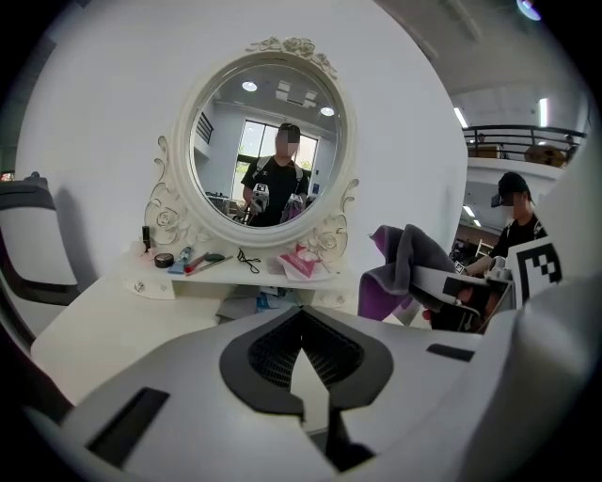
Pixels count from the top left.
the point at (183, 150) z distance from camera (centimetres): 27
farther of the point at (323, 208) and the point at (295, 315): point at (323, 208)
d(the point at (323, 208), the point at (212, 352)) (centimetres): 42
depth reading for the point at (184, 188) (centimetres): 30
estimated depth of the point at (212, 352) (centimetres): 5
